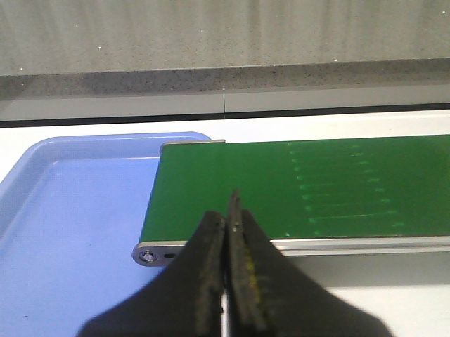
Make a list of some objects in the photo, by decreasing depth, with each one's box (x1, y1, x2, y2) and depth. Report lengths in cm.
blue tray: [0, 133, 209, 337], 43.3 cm
green board: [140, 136, 450, 242], 34.6 cm

